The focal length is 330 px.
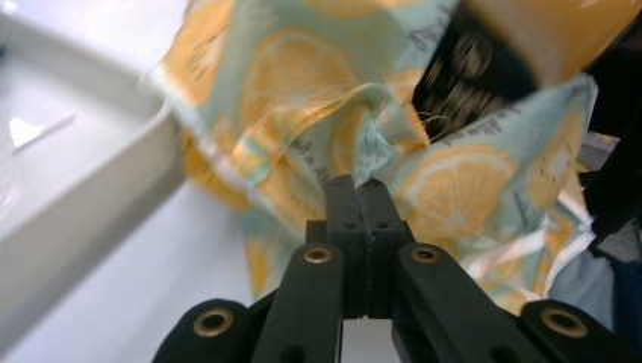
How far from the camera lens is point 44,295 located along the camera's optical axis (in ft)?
0.445

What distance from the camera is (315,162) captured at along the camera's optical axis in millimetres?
103

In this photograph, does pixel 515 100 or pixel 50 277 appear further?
pixel 50 277

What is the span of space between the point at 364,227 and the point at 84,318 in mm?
129

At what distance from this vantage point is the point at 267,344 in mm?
50

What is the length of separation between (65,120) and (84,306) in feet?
0.379

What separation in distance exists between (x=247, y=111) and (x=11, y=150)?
0.500 feet

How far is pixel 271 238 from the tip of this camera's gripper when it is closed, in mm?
41

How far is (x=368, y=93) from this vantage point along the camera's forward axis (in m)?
0.095

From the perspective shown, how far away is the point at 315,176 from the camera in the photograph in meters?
0.106

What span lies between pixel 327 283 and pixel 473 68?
96mm

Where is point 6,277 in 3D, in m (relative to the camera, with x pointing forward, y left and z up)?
(0.119, 0.114, -0.035)

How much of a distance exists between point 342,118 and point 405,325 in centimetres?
5.8

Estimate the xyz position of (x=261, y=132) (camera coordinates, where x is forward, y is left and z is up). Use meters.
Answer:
(0.104, 0.019, 0.016)

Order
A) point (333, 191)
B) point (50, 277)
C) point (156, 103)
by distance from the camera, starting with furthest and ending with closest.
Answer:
point (156, 103) > point (50, 277) > point (333, 191)

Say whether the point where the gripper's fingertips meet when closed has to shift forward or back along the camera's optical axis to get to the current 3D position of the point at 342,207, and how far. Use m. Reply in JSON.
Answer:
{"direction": "back", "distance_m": 0.027}

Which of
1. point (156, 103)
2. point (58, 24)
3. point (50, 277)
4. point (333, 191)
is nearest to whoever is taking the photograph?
point (333, 191)

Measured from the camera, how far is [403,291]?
2.69 inches

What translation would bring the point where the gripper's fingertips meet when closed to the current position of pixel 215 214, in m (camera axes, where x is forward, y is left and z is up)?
(0.058, 0.065, -0.009)

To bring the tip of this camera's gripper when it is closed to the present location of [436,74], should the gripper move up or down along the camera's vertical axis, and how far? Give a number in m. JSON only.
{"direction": "up", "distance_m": 0.042}

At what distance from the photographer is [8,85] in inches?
7.84

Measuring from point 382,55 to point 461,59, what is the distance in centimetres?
3.6

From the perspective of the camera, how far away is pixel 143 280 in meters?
0.146

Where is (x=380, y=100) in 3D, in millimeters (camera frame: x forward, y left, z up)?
(97, -17, 24)

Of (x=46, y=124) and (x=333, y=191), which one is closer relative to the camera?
(x=333, y=191)

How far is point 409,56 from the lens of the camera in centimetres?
9.7
